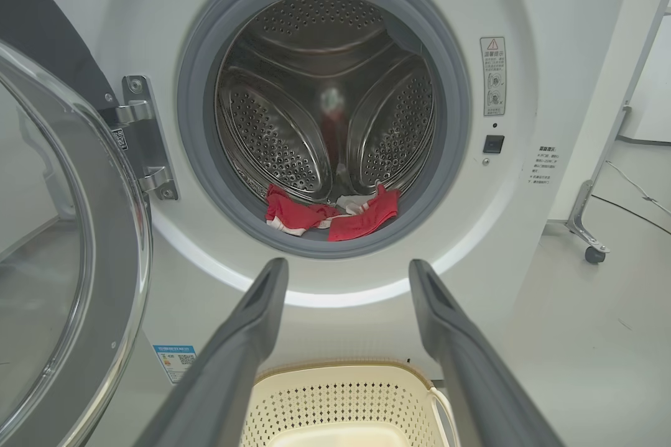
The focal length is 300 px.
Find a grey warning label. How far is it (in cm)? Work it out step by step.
Pixel: (494, 76)
Endpoints: (492, 37), (496, 115)
Size in pixels = √((496 − 492)² + (115 − 37)²) = 78 px
Real size ≈ 7.7 cm
Distance = focal length × real size / size in pixels = 300 × 7.7 / 78 = 29.6 cm
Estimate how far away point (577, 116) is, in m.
0.322
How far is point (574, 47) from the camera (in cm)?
28.2
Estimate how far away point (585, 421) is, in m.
0.638
